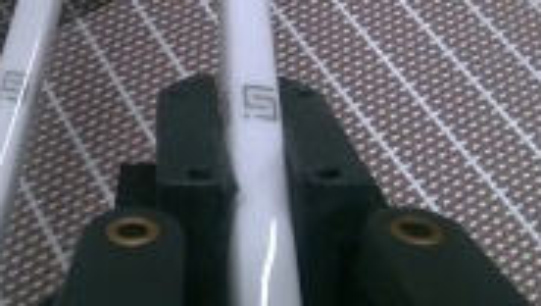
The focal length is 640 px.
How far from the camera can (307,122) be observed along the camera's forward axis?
3.50 inches

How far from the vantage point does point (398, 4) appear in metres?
0.14

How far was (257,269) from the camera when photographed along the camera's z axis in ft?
0.25

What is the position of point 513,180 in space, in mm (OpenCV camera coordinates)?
(46, 5, 134)

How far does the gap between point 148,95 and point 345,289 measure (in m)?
0.06

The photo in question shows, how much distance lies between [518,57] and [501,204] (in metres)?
0.04

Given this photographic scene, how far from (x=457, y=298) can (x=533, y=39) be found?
0.326ft

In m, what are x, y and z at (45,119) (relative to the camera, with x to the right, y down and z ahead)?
(-0.044, -0.007, 0.120)

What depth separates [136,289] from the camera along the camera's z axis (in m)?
0.06

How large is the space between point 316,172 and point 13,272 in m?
0.06

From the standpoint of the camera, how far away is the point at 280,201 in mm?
82

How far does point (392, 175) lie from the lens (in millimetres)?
129

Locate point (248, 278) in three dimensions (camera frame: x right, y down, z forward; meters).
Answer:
(-0.003, 0.014, 0.076)

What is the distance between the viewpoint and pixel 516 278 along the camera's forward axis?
0.13m

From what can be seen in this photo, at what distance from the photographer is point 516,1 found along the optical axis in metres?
0.15

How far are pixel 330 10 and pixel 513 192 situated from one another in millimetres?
52

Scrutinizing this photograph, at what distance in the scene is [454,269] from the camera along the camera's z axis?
0.07 m

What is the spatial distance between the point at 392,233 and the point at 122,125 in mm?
66
